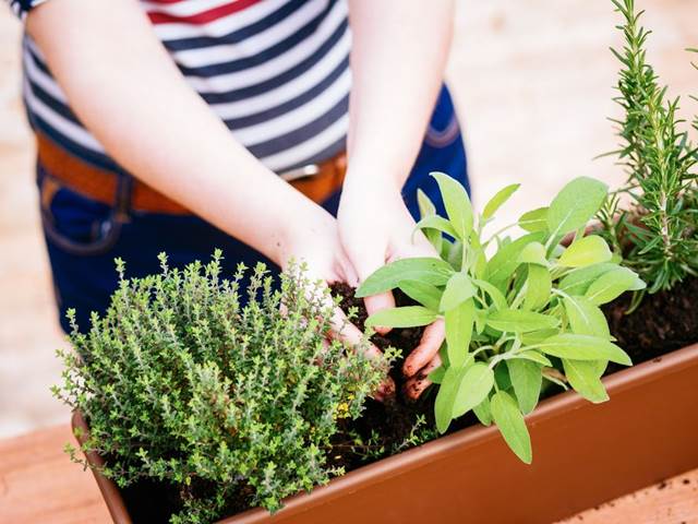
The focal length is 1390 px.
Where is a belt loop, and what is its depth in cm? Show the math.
Position in the image: (123, 195)
Edge pixels: (121, 222), (124, 171)
Size in the image = √((124 - 121)² + (222 - 171)²) = 51 px
Real size ≈ 4.8 cm
Distance = focal length × real size / size in the image = 1390 × 4.8 / 51 = 130.8 cm
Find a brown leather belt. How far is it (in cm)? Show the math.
Position in the image: (154, 199)
Edge pixels: (47, 173), (341, 183)
Size in the image = √((341 - 47)² + (183 - 173)²) = 294 px
Real size ≈ 28.2 cm
Distance = focal length × real size / size in the image = 1390 × 28.2 / 294 = 133.3 cm
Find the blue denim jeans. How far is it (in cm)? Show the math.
Position in the image: (188, 235)
Edge pixels: (50, 261), (462, 153)
Size in the image = √((462 - 50)² + (261 - 153)²) = 426 px
Real size ≈ 41.5 cm
Distance = focal length × real size / size in the image = 1390 × 41.5 / 426 = 135.4 cm
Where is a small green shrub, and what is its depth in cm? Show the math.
Position in the image: (512, 305)
Edge pixels: (490, 423), (516, 185)
Size in the image = √((516 - 490)² + (423 - 185)²) = 239 px
Real size ≈ 16.2 cm
Distance = focal length × real size / size in the image = 1390 × 16.2 / 239 = 94.2 cm
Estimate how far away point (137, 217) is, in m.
1.32
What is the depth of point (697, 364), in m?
0.98
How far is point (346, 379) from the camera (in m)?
0.93
